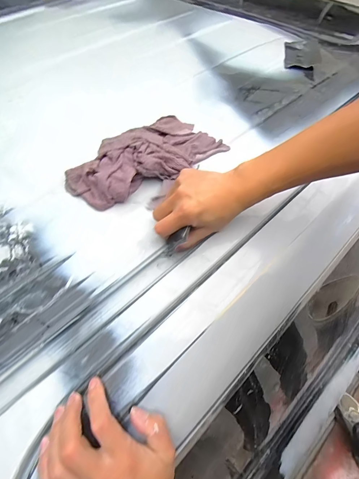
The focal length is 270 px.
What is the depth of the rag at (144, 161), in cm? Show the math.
Edges: (68, 193), (205, 132)
Real size: about 23.3 cm
Apparent size = sqrt((205 - 68)^2 + (193 - 132)^2) = 150 px
Depth = focal length * real size / apparent size = 270 * 23.3 / 150 = 41.9 cm
